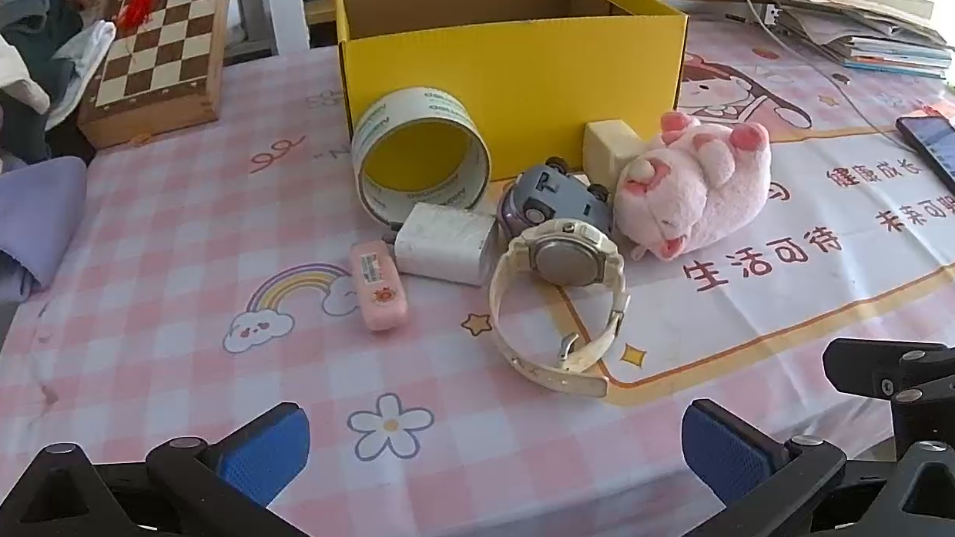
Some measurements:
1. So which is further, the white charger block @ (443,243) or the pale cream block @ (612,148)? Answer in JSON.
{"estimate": "pale cream block"}
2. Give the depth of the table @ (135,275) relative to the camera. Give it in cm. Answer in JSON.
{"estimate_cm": 33.5}
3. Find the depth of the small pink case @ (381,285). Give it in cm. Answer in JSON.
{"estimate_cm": 30.0}
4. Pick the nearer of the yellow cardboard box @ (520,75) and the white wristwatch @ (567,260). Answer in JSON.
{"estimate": "white wristwatch"}
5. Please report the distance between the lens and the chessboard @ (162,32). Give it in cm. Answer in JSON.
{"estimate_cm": 48.6}
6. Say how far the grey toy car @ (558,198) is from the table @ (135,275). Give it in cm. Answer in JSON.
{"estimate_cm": 28.4}
